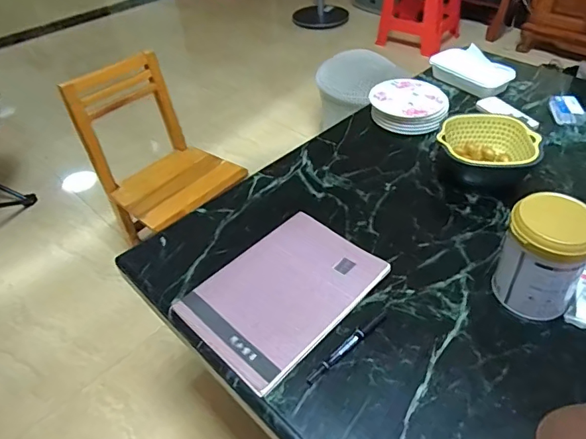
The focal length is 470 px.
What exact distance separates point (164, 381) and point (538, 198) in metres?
0.944

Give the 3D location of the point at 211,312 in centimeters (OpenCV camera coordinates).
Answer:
(-11.0, 12.6, 65.4)

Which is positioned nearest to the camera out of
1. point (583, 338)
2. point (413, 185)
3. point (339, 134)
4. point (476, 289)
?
point (583, 338)

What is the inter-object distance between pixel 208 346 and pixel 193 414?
1.808 ft

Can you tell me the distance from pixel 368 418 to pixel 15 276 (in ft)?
4.223

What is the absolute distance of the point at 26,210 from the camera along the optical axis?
1.712 meters

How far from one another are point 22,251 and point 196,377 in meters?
0.761

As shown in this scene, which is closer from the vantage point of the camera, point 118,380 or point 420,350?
point 420,350

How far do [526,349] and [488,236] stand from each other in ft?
0.653

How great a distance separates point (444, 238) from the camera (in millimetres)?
733

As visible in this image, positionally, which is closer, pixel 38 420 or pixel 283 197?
pixel 283 197

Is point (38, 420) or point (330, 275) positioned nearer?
point (330, 275)

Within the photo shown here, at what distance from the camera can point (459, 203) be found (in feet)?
2.592

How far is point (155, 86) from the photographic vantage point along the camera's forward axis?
49.36 inches

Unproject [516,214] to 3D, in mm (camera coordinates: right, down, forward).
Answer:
(279, -7, 569)

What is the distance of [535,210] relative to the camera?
559 millimetres

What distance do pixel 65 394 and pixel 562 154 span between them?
1.225m

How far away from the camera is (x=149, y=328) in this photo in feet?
4.112

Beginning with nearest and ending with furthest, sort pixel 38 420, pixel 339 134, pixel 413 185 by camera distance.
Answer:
pixel 413 185 → pixel 339 134 → pixel 38 420

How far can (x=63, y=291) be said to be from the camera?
138.3 cm

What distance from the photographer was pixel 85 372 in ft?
3.958

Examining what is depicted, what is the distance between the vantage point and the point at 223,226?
78.1 centimetres

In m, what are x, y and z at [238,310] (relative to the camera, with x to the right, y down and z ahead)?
(-0.072, 0.123, 0.648)
